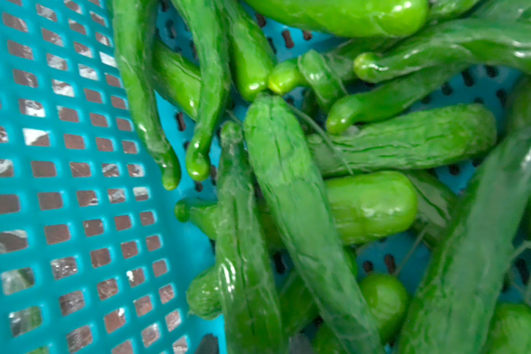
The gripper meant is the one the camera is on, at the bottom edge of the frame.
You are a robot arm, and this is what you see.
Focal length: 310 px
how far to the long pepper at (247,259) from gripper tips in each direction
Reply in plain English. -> To get to the long pepper at (247,259): 0.2 centimetres to the left, 1.6 centimetres up and 2.0 centimetres forward.
